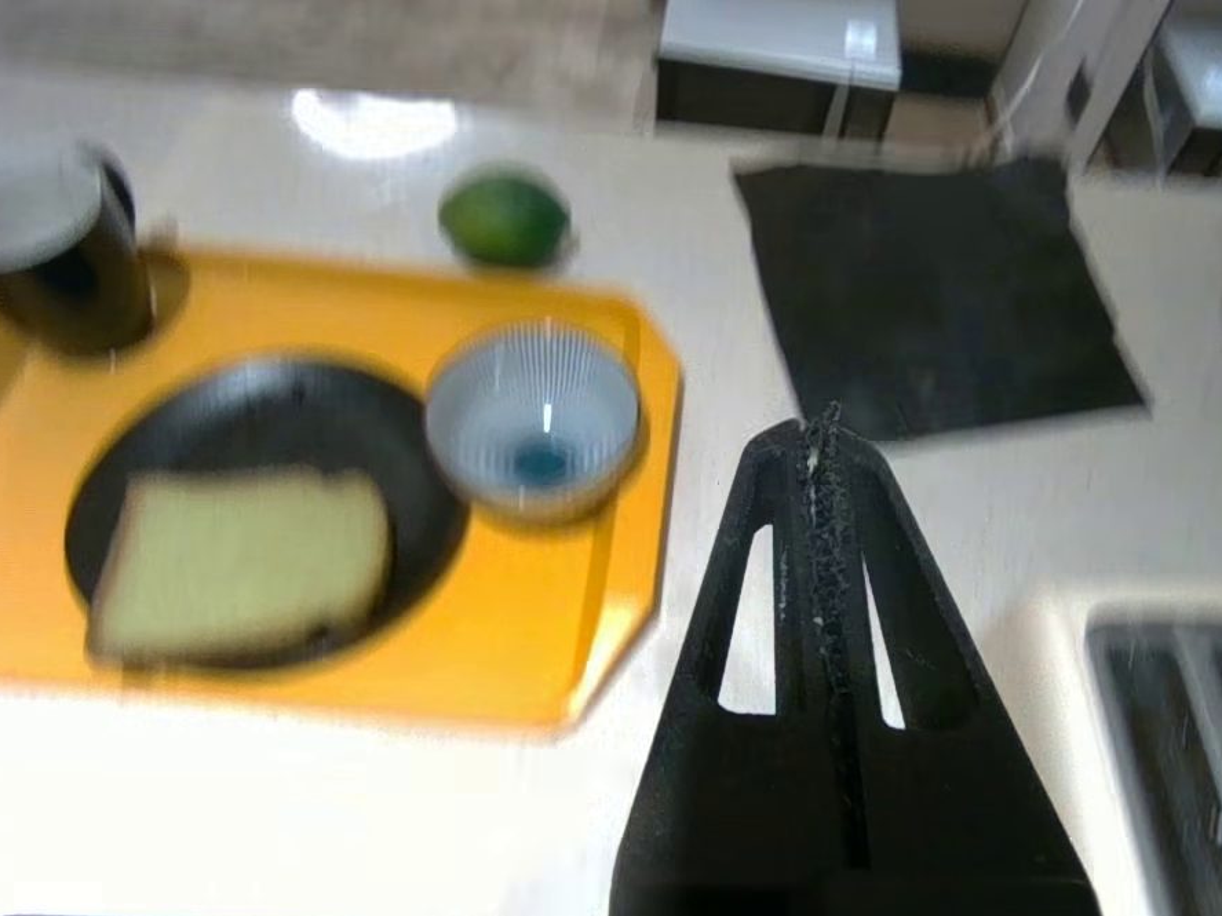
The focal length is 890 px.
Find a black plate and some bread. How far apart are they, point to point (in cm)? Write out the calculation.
Black plate: at (281, 411), depth ~ 51.4 cm
Bread: at (251, 548), depth ~ 45.3 cm
Offset in the image plane ~ 7.8 cm
Depth offset = 51.4 - 45.3 = 6.1 cm
Distance = sqrt(offset in the image plane**2 + depth offset**2) = sqrt(7.8**2 + 6.1**2) = 9.9 cm
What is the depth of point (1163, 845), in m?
0.289
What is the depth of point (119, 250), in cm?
49.6
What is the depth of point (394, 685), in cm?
45.4
